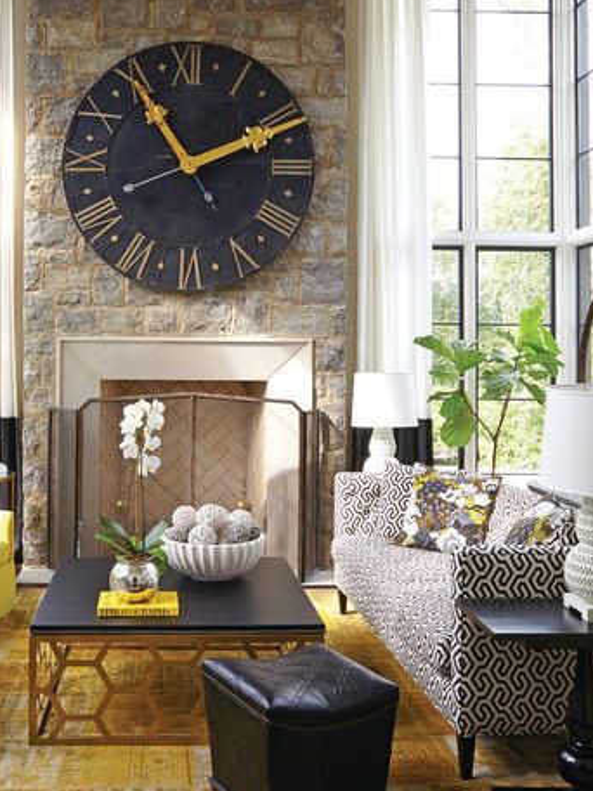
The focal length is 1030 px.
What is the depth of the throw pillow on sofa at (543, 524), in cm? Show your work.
Edges: (506, 536), (573, 529)
Actual size ~ 25.2 cm
Apparent size = sqrt((573 - 506)**2 + (536 - 529)**2) = 67 px
Distance = focal length * actual size / apparent size = 1030 * 25.2 / 67 = 387.4 cm
